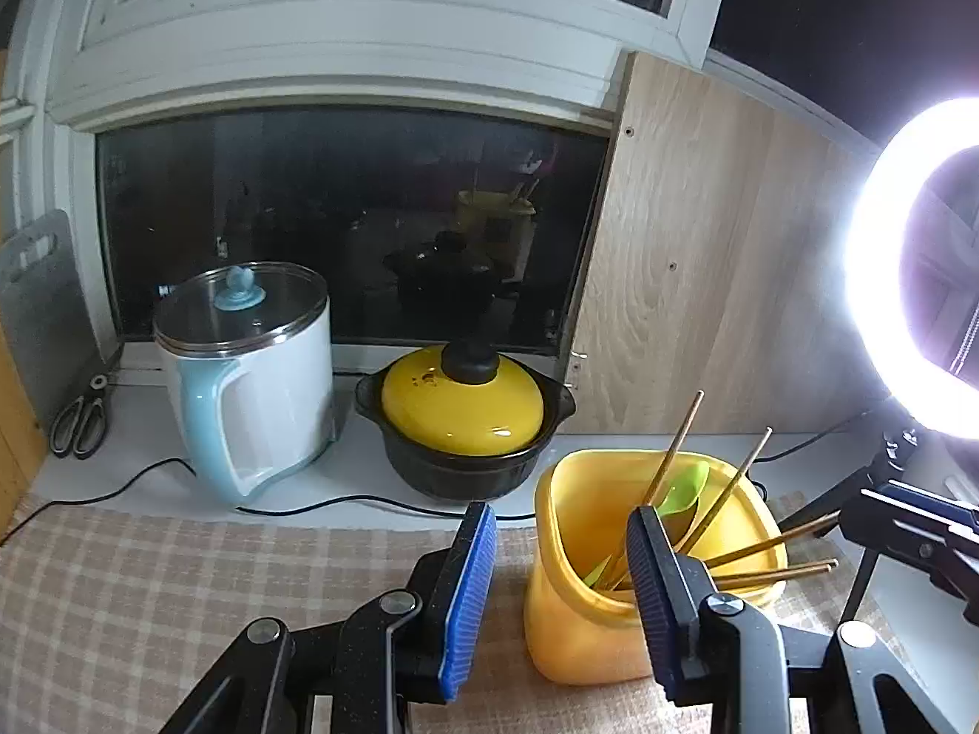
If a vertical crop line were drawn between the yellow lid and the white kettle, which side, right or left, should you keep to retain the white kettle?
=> Left.
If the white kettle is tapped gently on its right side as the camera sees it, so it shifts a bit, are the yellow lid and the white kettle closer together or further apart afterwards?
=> Further apart.
